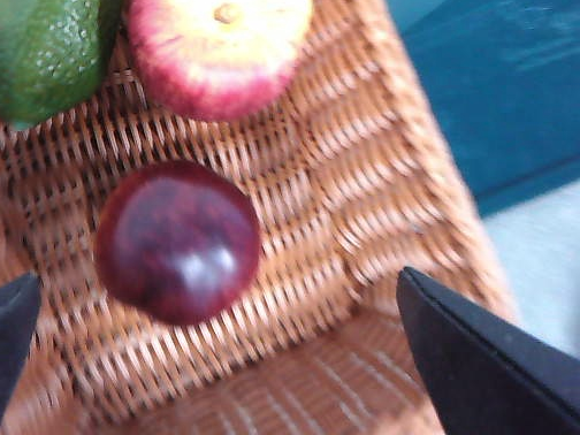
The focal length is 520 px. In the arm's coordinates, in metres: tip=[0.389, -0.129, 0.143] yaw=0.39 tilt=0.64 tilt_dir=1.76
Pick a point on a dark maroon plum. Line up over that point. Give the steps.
Dark maroon plum: pixel (178, 241)
Where the gripper would land: (201, 289)
Offset right in the image ≈ -0.008 m
Offset up in the image ≈ 0.015 m
Image right, in the arm's axes = (cos(yaw), sin(yaw)) = (cos(0.39), sin(0.39)) = (0.925, 0.380)
Image up, in the arm's axes = (-sin(yaw), cos(yaw)) = (-0.380, 0.925)
Move = offset right * image right + offset up * image up = -0.008 * (0.925, 0.380) + 0.015 * (-0.380, 0.925) = (-0.013, 0.011) m
New position = tip + move = (0.389, -0.129) + (-0.013, 0.011) = (0.376, -0.118) m
Length of the move = sqrt((-0.013)^2 + 0.011^2) = 0.017 m
Lined up before moving (within 0.02 m)? 0.017 < 0.02, so yes
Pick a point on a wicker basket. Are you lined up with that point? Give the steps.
Wicker basket: pixel (361, 172)
Where the gripper would land: (201, 289)
Offset right in the image ≈ 0.072 m
Offset up in the image ≈ 0.048 m
Image right, in the arm's axes = (cos(yaw), sin(yaw)) = (cos(0.39), sin(0.39)) = (0.925, 0.380)
Image up, in the arm's axes = (-sin(yaw), cos(yaw)) = (-0.380, 0.925)
Move = offset right * image right + offset up * image up = 0.072 * (0.925, 0.380) + 0.048 * (-0.380, 0.925) = (0.048, 0.072) m
New position = tip + move = (0.389, -0.129) + (0.048, 0.072) = (0.437, -0.057) m
Length of the move = sqrt(0.048^2 + 0.072^2) = 0.087 m
Lined up (within 0.02 m)? 0.087 >= 0.02, so no
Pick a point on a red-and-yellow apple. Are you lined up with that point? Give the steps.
Red-and-yellow apple: pixel (218, 21)
Where the gripper would land: (201, 289)
Offset right in the image ≈ 0.004 m
Offset up in the image ≈ 0.091 m
Image right, in the arm's axes = (cos(yaw), sin(yaw)) = (cos(0.39), sin(0.39)) = (0.925, 0.380)
Image up, in the arm's axes = (-sin(yaw), cos(yaw)) = (-0.380, 0.925)
Move = offset right * image right + offset up * image up = 0.004 * (0.925, 0.380) + 0.091 * (-0.380, 0.925) = (-0.031, 0.086) m
New position = tip + move = (0.389, -0.129) + (-0.031, 0.086) = (0.358, -0.043) m
Length of the move = sqrt((-0.031)^2 + 0.086^2) = 0.091 m
Lined up (within 0.02 m)? 0.091 >= 0.02, so no
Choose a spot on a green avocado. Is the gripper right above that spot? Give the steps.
Green avocado: pixel (40, 12)
Where the gripper would land: (201, 289)
Offset right in the image ≈ -0.058 m
Offset up in the image ≈ 0.095 m
Image right, in the arm's axes = (cos(yaw), sin(yaw)) = (cos(0.39), sin(0.39)) = (0.925, 0.380)
Image up, in the arm's axes = (-sin(yaw), cos(yaw)) = (-0.380, 0.925)
Move = offset right * image right + offset up * image up = -0.058 * (0.925, 0.380) + 0.095 * (-0.380, 0.925) = (-0.090, 0.066) m
New position = tip + move = (0.389, -0.129) + (-0.090, 0.066) = (0.299, -0.063) m
Length of the move = sqrt((-0.090)^2 + 0.066^2) = 0.112 m
Lined up (within 0.02 m)? 0.112 >= 0.02, so no
